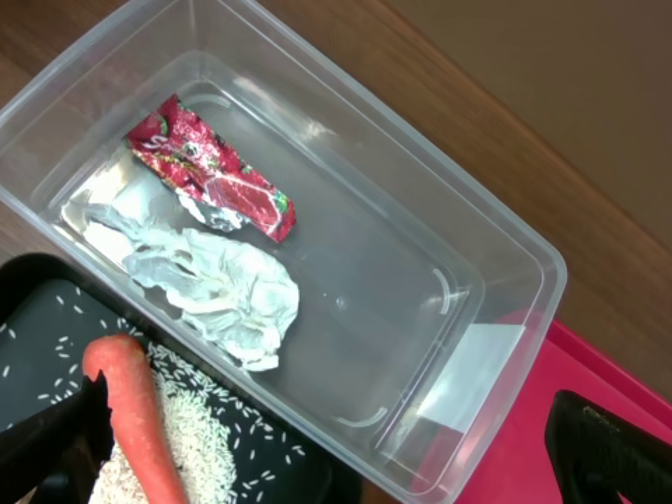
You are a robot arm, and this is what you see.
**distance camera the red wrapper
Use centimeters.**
34.4

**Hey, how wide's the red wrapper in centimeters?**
4.8

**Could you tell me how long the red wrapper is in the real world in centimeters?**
13.6

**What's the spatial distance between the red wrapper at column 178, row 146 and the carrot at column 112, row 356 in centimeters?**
15.9

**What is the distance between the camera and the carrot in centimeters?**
28.2

